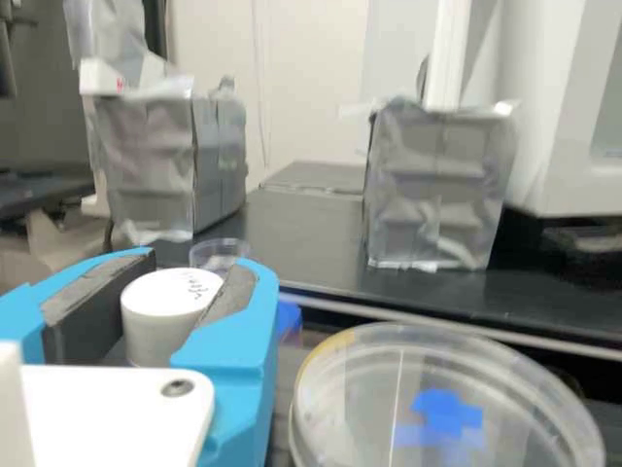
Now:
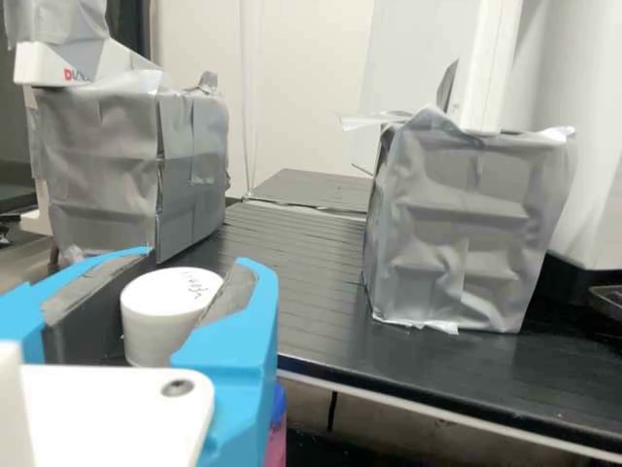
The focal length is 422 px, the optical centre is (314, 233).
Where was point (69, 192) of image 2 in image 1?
[124, 176]
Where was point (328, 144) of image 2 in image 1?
[334, 136]
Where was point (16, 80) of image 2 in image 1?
[81, 91]
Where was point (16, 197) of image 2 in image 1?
[76, 187]
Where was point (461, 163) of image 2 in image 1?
[430, 135]
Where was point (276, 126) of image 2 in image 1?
[285, 122]
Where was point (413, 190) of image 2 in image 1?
[394, 158]
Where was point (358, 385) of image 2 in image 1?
[356, 305]
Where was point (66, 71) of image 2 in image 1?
[118, 82]
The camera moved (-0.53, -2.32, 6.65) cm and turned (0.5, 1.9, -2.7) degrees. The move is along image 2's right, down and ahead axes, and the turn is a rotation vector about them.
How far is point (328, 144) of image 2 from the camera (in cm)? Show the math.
In image 1: (334, 136)
Lens distortion: small
Without the rotation = (334, 136) rotated by (-0.5, -1.9, 2.7) degrees = (324, 141)
Shift in x = 324 - 328 = -4 px, too small to triangulate
Depth by eye ≈ 108.8 cm
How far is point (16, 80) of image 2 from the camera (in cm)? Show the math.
In image 1: (81, 91)
Lens distortion: small
Without the rotation = (81, 91) rotated by (-0.5, -1.9, 2.7) degrees = (70, 81)
Shift in x = 70 - 16 = 54 px
Pixels from centre = 70 - 314 = -244 px
Depth = (focal length · move right - pixels from centre · move ahead) / shift = (422 · (-0.53) - (-244) · 6.65) / 54 = (-223.66 - (-1622.6)) / 54 = 1398.94 / 54 = 25.9 cm
